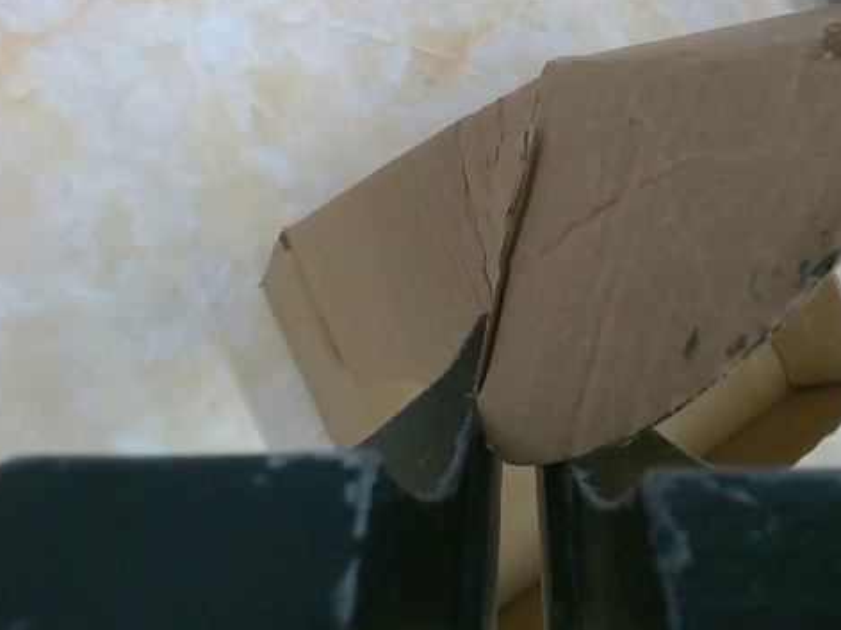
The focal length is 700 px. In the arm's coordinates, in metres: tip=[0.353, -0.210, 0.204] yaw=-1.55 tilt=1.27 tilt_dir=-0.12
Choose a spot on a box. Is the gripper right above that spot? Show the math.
Box: pixel (647, 214)
Spot straight below the gripper: (528, 336)
Error right in the picture ≈ -0.011 m (as if seen from straight overhead; perspective puts the point's pixel right of the landing spot)
Error up in the picture ≈ 0.000 m
Picture right, in the arm's axes = (cos(yaw), sin(yaw)) = (cos(-1.55), sin(-1.55)) = (0.021, -1.000)
Picture up, in the arm's axes = (-sin(yaw), cos(yaw)) = (1.000, 0.021)
Move = error right * picture right + error up * picture up = -0.011 * (0.021, -1.000) + 0.000 * (1.000, 0.021) = (0.000, 0.011) m
Goal = tip + move = (0.353, -0.210) + (0.000, 0.011) = (0.353, -0.199) m
Length of the move = sqrt(0.000^2 + 0.011^2) = 0.011 m
Lined up (within 0.02 m)? 0.011 < 0.02, so yes
